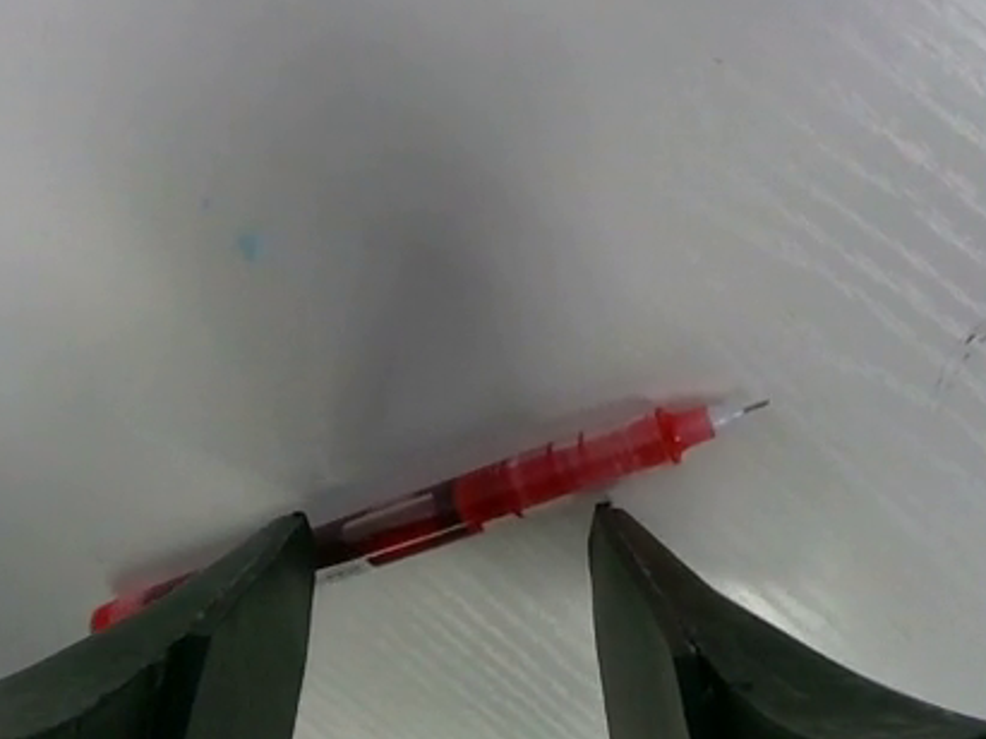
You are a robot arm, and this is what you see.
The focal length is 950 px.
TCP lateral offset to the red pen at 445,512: Left: 0.1 centimetres
